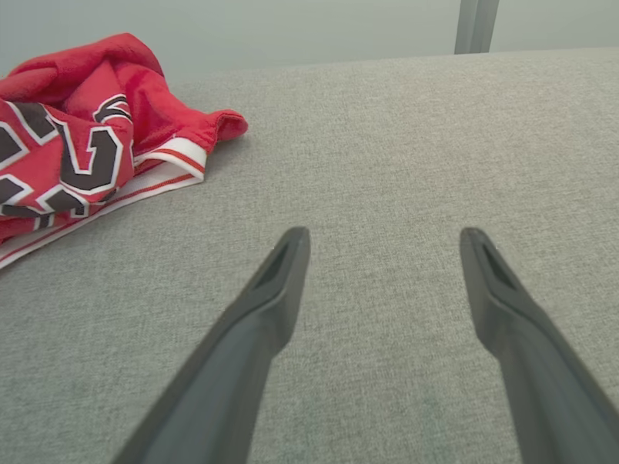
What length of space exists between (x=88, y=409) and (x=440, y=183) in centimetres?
20.8

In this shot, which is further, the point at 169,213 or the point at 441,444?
the point at 169,213

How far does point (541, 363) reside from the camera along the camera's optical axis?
0.203 feet

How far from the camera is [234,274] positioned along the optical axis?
0.658 ft

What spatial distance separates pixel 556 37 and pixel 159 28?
0.73 meters

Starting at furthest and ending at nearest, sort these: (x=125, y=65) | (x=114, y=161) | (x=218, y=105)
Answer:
(x=218, y=105) > (x=125, y=65) > (x=114, y=161)

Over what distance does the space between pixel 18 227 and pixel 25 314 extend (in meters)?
0.05

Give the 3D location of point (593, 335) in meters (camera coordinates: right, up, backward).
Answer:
(0.129, -0.048, -0.153)

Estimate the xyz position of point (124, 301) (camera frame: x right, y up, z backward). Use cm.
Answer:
(-8.9, -3.4, -19.9)

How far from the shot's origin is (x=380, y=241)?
202 mm

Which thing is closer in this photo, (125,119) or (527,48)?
(125,119)

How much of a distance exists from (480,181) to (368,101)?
0.13 meters

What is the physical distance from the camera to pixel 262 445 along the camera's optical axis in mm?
149

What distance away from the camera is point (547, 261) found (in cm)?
17.9

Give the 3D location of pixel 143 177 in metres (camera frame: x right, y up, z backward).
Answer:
(-0.105, 0.035, -0.258)

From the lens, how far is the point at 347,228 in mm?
211

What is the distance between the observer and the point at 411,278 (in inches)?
7.24

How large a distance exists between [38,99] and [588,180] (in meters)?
0.34

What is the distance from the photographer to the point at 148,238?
0.23m

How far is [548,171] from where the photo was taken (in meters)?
0.22

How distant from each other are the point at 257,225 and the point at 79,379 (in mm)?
106

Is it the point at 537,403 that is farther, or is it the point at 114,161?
the point at 114,161

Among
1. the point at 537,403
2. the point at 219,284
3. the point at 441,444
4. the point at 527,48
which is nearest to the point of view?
the point at 537,403
